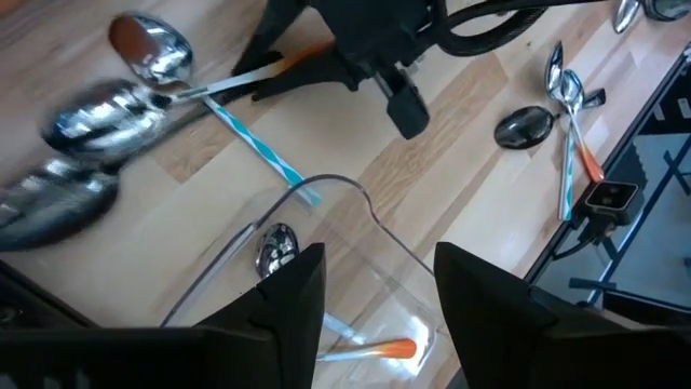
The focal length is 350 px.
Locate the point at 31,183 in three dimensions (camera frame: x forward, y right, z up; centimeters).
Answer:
(20.1, -18.5, 0.9)

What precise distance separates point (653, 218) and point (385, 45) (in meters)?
2.775

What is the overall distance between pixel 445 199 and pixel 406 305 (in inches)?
4.28

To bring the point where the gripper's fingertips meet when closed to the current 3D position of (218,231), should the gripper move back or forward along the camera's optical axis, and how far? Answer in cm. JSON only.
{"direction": "forward", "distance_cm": 14.4}

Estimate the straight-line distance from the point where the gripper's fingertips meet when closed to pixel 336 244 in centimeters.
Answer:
18.8

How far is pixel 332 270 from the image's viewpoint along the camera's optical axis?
29.5 centimetres

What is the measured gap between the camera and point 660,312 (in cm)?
167.0

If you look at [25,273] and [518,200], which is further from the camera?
[518,200]

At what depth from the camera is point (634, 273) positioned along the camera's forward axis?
83.68 inches

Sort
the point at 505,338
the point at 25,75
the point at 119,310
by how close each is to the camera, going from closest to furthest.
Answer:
the point at 505,338
the point at 25,75
the point at 119,310

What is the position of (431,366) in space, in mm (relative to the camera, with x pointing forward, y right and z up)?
(353, 83, -171)

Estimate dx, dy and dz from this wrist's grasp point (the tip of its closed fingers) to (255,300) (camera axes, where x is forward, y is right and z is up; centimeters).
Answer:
(-4.2, -2.8, -0.1)

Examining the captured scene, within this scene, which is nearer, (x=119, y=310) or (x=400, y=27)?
(x=400, y=27)

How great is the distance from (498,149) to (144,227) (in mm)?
333

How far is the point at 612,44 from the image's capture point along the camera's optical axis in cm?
44.3

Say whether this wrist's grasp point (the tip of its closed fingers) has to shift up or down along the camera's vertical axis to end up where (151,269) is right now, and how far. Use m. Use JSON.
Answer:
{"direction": "down", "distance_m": 0.030}

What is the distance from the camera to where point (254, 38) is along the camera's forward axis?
9.49 inches

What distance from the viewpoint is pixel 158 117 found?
230mm

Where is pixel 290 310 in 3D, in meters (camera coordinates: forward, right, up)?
(0.066, -0.011, -0.021)

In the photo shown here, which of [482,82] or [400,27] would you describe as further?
[482,82]

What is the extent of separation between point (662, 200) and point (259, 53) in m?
2.863

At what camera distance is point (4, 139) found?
0.198 metres

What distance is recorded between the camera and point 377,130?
0.996 ft

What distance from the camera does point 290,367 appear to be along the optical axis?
68 millimetres

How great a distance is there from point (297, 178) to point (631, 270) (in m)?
2.585

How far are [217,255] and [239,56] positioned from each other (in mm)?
144

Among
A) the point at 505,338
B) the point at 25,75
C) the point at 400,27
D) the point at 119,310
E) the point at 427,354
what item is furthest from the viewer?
the point at 427,354
